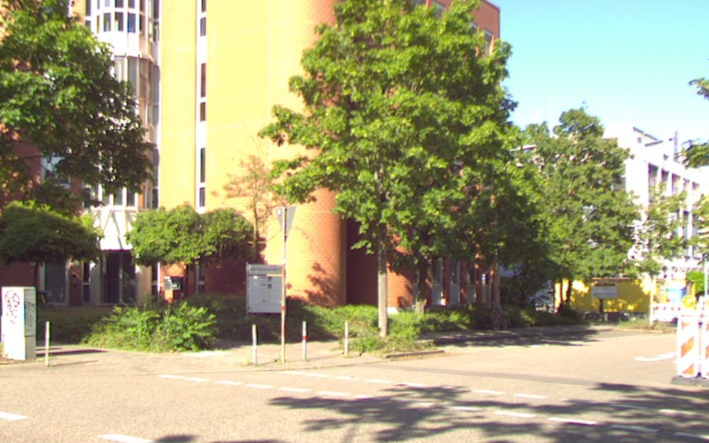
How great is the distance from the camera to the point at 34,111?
14.4 metres

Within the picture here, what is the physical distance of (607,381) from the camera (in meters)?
14.4

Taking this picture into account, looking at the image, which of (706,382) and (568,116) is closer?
(706,382)

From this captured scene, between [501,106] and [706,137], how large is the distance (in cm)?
568

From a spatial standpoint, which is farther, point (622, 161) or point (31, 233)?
point (622, 161)

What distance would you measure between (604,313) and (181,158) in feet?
89.0

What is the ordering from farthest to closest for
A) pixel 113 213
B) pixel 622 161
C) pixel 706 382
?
pixel 622 161 > pixel 113 213 > pixel 706 382

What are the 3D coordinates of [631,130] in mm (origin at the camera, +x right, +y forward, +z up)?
(25591, 78638, 8138)

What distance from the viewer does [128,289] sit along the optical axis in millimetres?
37924

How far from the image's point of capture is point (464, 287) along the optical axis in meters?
35.7

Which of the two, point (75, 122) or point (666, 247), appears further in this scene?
point (666, 247)

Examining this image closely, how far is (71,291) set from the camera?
103 feet

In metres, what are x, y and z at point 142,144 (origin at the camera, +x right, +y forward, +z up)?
(-4.83, 17.50, 1.71)

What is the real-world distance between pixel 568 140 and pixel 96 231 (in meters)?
23.6

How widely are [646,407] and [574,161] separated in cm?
3154

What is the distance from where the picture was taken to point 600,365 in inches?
697

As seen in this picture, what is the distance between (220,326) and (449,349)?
6452 millimetres

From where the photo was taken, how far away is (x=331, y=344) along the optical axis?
21487 millimetres

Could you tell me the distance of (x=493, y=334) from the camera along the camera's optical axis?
28886 mm

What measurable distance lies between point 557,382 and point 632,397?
203 cm

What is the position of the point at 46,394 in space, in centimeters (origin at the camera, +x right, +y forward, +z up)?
(-419, 1015, -229)

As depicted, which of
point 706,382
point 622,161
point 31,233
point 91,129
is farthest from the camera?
point 622,161

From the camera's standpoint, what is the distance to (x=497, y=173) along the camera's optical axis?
2906 cm
